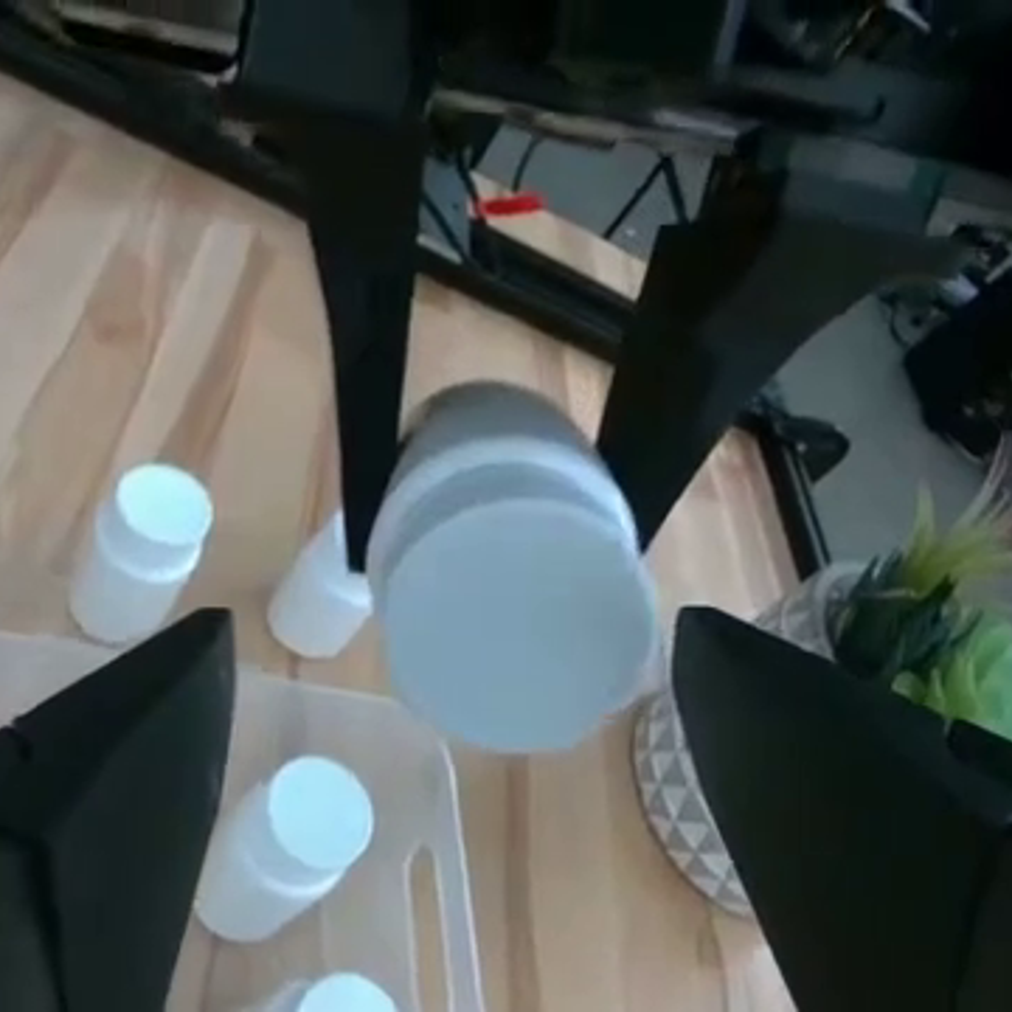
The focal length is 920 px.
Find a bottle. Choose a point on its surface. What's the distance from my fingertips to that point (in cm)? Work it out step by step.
Where the fingertips would meet: at (480, 657), depth ≈ 10.9 cm
Bottle: at (293, 839), depth ≈ 27.1 cm
Forward = object depth − fingertip depth = 27.1 − 10.9 = 16.2 cm
Right of the fingertips ≈ -3.9 cm
Down from the fingertips ≈ 8.2 cm
Distance = √(forward² + right² + down²) = √(16.2² + (-3.9)² + 8.2²) = 18.6 cm
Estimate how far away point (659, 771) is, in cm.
43.3
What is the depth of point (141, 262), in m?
0.51
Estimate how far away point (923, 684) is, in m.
0.35
